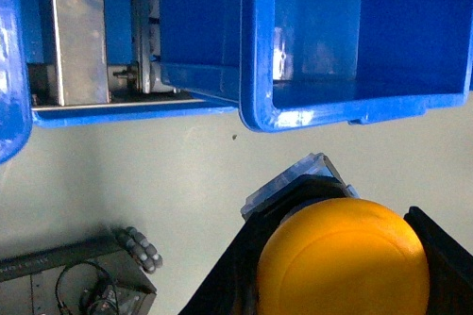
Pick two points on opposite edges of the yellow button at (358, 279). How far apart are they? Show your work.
Physical size ≈ 3.6 cm
Edge pixels: (257, 279), (429, 279)
Size in pixels = 429 - 257 = 172 px
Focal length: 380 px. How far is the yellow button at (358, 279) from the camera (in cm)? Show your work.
Depth = focal length × physical size / size in pixels = 380 × 3.6 / 172 = 8.0 cm
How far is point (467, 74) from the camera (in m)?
0.476
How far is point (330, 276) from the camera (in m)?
0.073
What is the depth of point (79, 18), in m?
0.293
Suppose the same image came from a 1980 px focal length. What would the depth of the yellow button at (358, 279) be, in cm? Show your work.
Depth = focal length × physical size / size in pixels = 1980 × 3.6 / 172 = 41.4 cm
